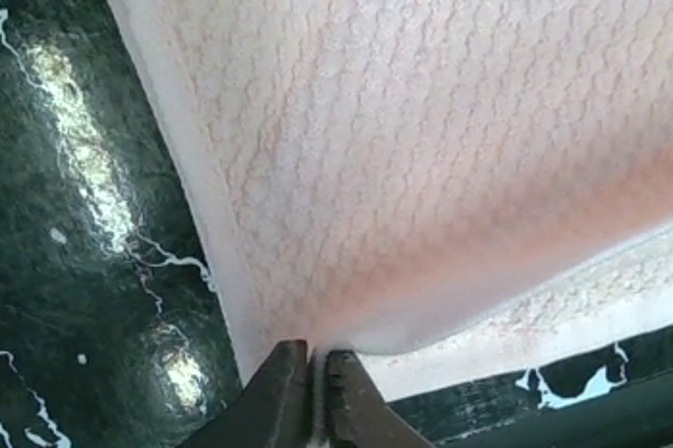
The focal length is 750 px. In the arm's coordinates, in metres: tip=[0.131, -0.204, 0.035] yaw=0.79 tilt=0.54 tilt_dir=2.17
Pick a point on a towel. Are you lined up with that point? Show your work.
Towel: at (523, 84)
Where the gripper would land: (309, 337)
Gap right in the picture ≈ 0.044 m
Gap up in the picture ≈ 0.054 m
Picture right, in the arm's axes = (cos(yaw), sin(yaw)) = (cos(0.79), sin(0.79)) = (0.704, 0.710)
Picture up, in the arm's axes = (-sin(yaw), cos(yaw)) = (-0.710, 0.704)
Move = gap right · picture right + gap up · picture up = 0.044 · (0.704, 0.710) + 0.054 · (-0.710, 0.704) = (-0.007, 0.069) m
Goal = tip + move = (0.131, -0.204) + (-0.007, 0.069) = (0.124, -0.135) m
Length of the move = √((-0.007)² + 0.069²) = 0.069 m
Lined up (within 0.02 m)? 0.069 ≥ 0.02, so no
